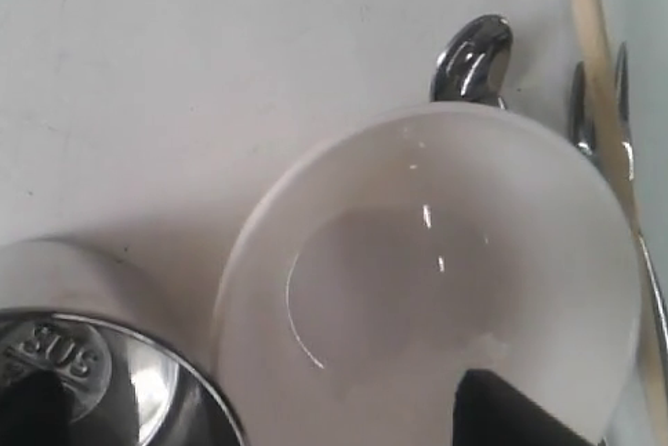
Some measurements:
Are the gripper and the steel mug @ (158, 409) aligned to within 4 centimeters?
no
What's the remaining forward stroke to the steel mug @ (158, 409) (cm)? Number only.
7.3
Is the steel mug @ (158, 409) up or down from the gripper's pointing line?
down
